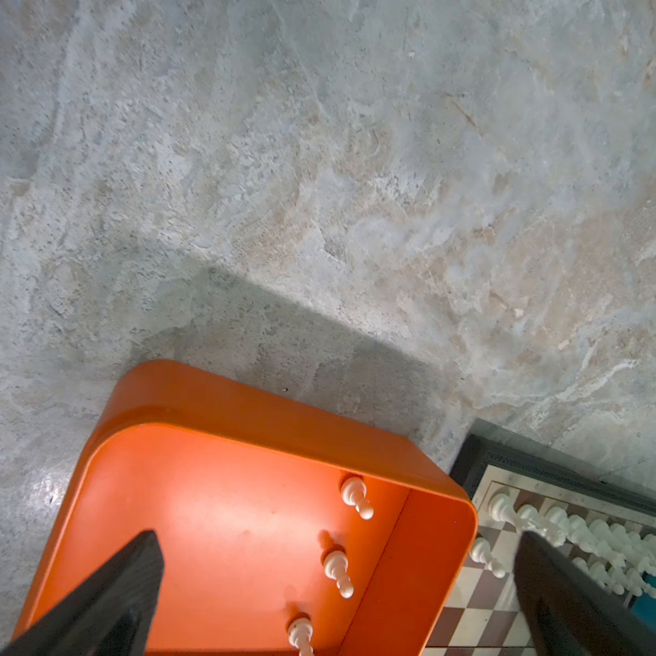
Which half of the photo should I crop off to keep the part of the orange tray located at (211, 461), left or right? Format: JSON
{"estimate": "right"}
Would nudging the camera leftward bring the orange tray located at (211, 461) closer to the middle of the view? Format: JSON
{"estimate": "yes"}
